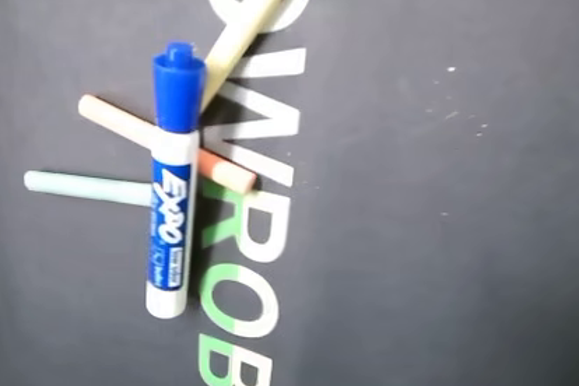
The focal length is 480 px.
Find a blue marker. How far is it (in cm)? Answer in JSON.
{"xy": [181, 70], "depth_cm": 15.6}
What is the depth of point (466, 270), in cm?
17.3
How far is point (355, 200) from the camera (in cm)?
17.9
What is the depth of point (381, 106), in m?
0.163
